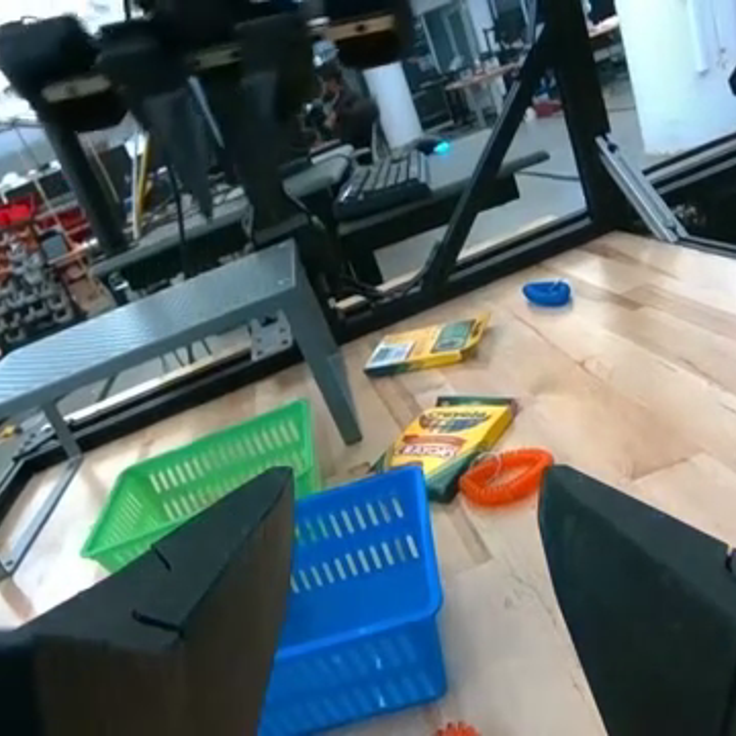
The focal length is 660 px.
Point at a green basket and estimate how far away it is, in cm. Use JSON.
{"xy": [185, 479], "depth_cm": 49.3}
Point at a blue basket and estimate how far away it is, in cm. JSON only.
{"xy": [358, 661], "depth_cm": 26.6}
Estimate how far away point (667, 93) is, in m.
3.58
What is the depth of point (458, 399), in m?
0.51
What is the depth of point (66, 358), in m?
0.54
